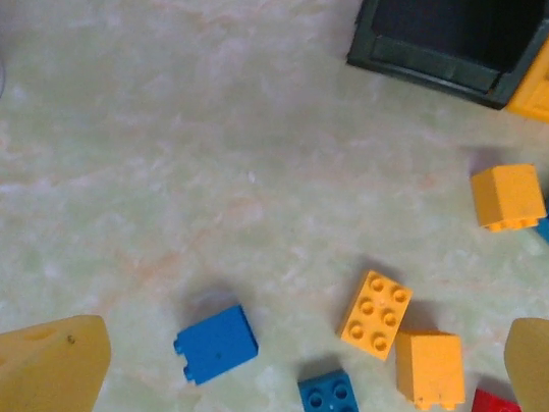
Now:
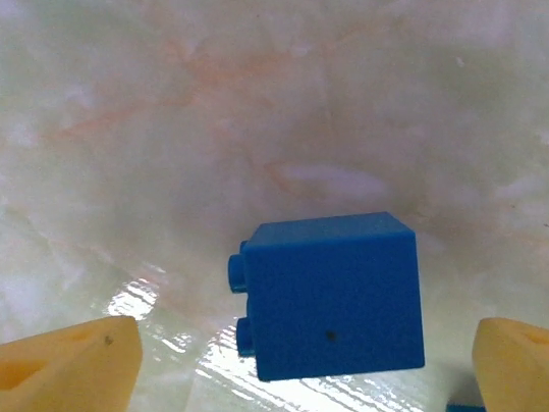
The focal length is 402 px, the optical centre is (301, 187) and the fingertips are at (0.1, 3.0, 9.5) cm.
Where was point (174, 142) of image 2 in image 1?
[139, 305]
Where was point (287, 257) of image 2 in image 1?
[193, 330]
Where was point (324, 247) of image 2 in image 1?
[207, 322]
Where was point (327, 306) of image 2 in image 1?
[214, 344]
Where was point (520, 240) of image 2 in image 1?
[298, 296]
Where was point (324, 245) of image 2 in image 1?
[206, 321]
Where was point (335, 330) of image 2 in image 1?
[220, 352]
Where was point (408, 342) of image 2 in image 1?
[248, 347]
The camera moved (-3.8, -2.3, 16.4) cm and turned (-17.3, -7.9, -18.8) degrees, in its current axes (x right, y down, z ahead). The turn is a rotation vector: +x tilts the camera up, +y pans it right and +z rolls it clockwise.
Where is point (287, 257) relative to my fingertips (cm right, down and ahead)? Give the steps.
Same point in image 1: (193, 330)
Lens distortion: small
With the camera's turn undone = (193, 330) rotated by (17.3, 7.9, 18.8) degrees = (236, 173)
Shift in y = 173 - 257 = -84 px
Pixels from centre = 173 - 187 = -14 px
Depth = (focal length * move down - pixels from centre * move ahead) / shift = (402 * (-2.3) - (-14) * 16.4) / (-84) = (-924.6 - (-229.6)) / (-84) = -695 / (-84) = 8.3 cm
Right of the camera = (x - centre x) * depth / focal length = (287 - 301) * 8.3 / 402 = -0.3 cm
Down from the camera = (y - centre y) * depth / focal length = (257 - 187) * 8.3 / 402 = 1.4 cm
From the fingertips = (right, down, depth) - fingertips = (-0.3, 1.4, 8.3) - (0.1, 3.0, 9.5) = (-0.4, -1.6, -1.2) cm
Would closing now pinch that exact spot? no
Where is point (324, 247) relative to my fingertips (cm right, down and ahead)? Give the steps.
Same point in image 1: (207, 322)
Lens distortion: small
With the camera's turn undone = (207, 322) rotated by (17.3, 7.9, 18.8) degrees = (250, 170)
Shift in y = 170 - 247 = -77 px
Pixels from centre = 170 - 187 = -17 px
Depth = (focal length * move down - pixels from centre * move ahead) / shift = (402 * (-2.3) - (-17) * 16.4) / (-77) = (-924.6 - (-278.8)) / (-77) = -645.8 / (-77) = 8.4 cm
Right of the camera = (x - centre x) * depth / focal length = (324 - 301) * 8.4 / 402 = 0.5 cm
Down from the camera = (y - centre y) * depth / focal length = (247 - 187) * 8.4 / 402 = 1.3 cm
From the fingertips = (right, down, depth) - fingertips = (0.5, 1.3, 8.4) - (0.1, 3.0, 9.5) = (0.4, -1.7, -1.1) cm
Would closing now pinch that exact spot? no
